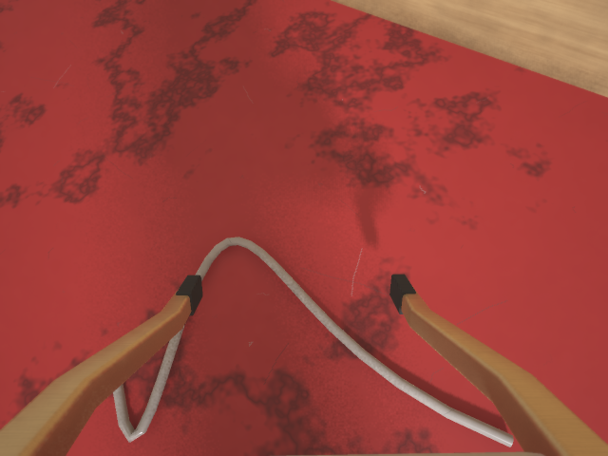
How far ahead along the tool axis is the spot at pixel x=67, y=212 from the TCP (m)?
0.087 m ahead.

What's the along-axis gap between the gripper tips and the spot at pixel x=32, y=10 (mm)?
The spot at pixel x=32, y=10 is 273 mm ahead.

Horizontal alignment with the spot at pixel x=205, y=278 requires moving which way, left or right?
Pretty sure it's left.

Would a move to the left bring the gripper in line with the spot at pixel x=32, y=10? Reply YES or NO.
YES.

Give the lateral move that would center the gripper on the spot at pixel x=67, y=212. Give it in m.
0.163 m to the left, roughly.

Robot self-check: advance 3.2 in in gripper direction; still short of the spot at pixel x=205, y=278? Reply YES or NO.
NO.

